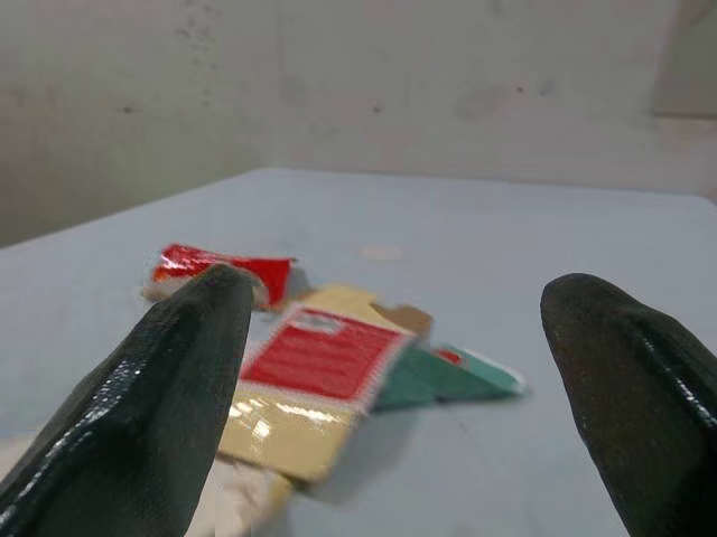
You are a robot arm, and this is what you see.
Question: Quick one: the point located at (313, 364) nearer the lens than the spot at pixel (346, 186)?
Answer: Yes

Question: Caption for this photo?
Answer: Gripper over assorted scraps

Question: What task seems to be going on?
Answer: A gripper seems to be picking up or sorting pieces of packaging waste.

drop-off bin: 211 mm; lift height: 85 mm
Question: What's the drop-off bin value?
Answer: The drop-off bin value is 211 mm.

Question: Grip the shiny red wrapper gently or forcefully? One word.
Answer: Gently

